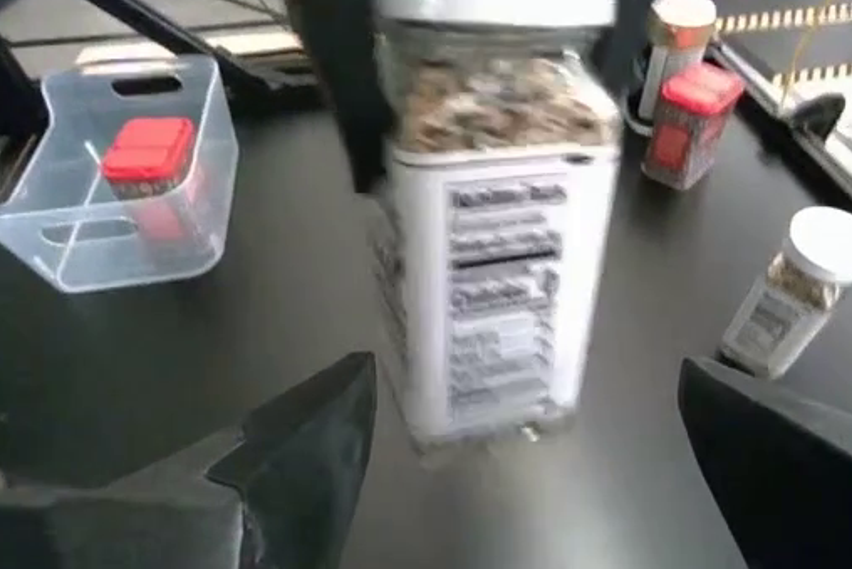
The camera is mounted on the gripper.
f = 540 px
Looking at the gripper camera image, is the red-lidded spice box seen at <701, 89> narrower than 0.03 m?
A: No B: Yes
A

If the white-lidded spice jar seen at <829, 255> stays put, does the red-lidded spice box seen at <701, 89> need a nudge closer to the camera or farther from the camera to meet it?
A: farther B: closer
B

The white-lidded spice jar stays where it is. Does the red-lidded spice box seen at <701, 89> need to move up or down in the image to get there?
A: up B: down
B

which way must the white-lidded spice jar travel sideways to end up centred in the photo?
A: right B: left
B

In which horizontal direction must the red-lidded spice box seen at <701, 89> be translated to be centred in the frame?
A: right B: left
B

